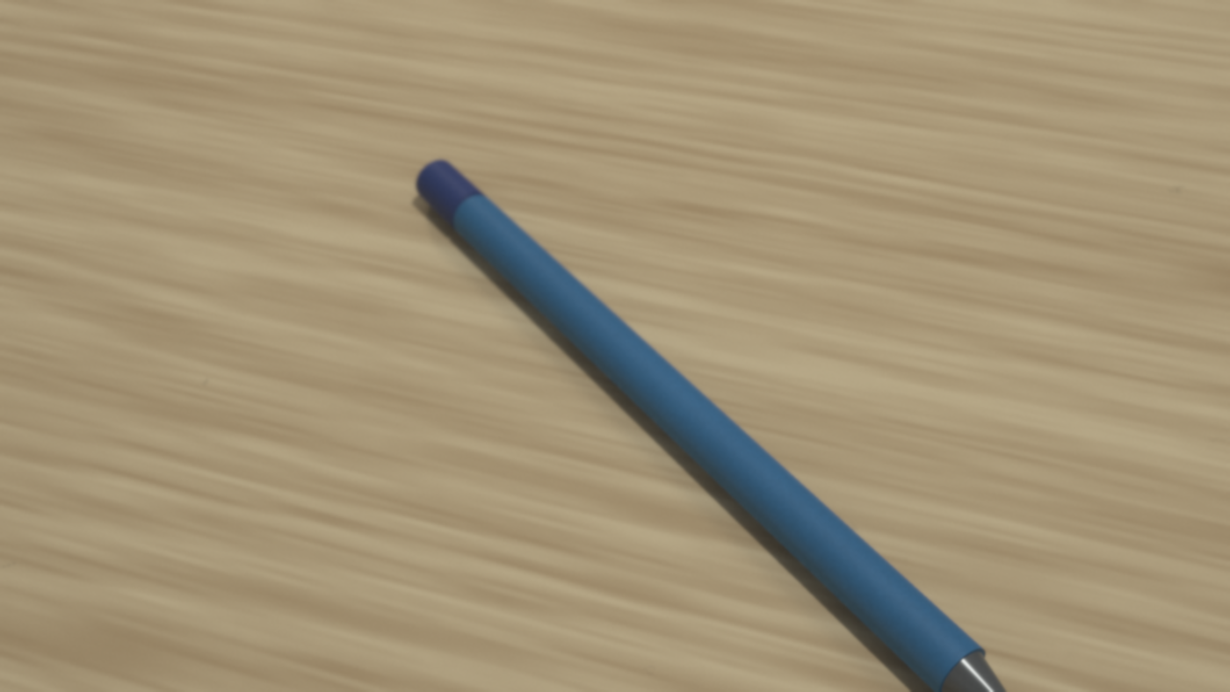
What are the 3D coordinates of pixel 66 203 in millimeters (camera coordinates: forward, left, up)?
(251, 97, 25)

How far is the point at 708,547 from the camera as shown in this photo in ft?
0.625

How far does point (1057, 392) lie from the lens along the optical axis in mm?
210

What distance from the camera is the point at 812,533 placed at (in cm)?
18.3

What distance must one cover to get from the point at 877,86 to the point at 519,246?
0.087 metres

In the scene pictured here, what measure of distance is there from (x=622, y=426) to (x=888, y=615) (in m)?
0.051

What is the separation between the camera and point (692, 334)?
22.2cm

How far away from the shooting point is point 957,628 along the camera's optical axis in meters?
0.171

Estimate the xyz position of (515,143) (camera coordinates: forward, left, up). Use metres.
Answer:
(0.261, 0.018, 0.037)

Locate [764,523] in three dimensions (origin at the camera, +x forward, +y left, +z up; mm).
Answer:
(189, -20, -24)

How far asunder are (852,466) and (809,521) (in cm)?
2.0

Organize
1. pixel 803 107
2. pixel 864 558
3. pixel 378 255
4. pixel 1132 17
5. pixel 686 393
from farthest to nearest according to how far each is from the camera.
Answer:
pixel 1132 17 > pixel 803 107 > pixel 378 255 > pixel 686 393 > pixel 864 558

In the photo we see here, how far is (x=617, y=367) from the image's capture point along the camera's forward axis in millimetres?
208

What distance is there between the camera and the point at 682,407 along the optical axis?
0.200 m

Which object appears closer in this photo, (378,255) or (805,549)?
(805,549)

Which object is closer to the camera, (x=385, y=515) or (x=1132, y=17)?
(x=385, y=515)

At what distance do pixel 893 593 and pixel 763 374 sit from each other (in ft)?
0.162

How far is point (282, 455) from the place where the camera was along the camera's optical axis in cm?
20.5

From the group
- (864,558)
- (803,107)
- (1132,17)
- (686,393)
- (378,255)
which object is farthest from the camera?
(1132,17)

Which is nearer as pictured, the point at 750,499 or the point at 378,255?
the point at 750,499

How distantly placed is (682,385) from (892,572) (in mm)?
42

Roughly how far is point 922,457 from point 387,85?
13.4 centimetres

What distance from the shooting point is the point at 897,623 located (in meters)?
0.173
